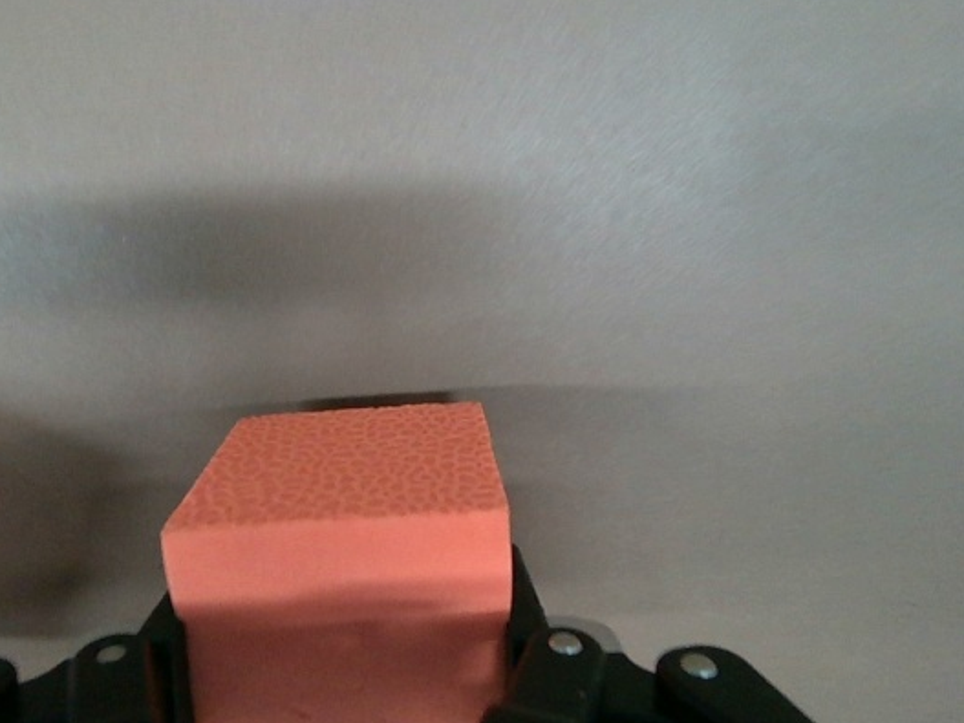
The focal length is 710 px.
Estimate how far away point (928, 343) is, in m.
0.186
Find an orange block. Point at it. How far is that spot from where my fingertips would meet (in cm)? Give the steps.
Where the fingertips would meet: pixel (358, 573), depth ~ 16.4 cm
Orange block: pixel (337, 542), depth ~ 12.0 cm
Forward = object depth - fingertip depth = 12.0 - 16.4 = -4.4 cm
Right of the fingertips ~ -0.1 cm
Down from the fingertips ~ -2.1 cm
Straight-line distance = sqrt(forward**2 + right**2 + down**2) = sqrt((-4.4)**2 + (-0.1)**2 + (-2.1)**2) = 4.9 cm
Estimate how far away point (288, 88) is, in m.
0.182
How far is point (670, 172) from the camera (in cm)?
18.2
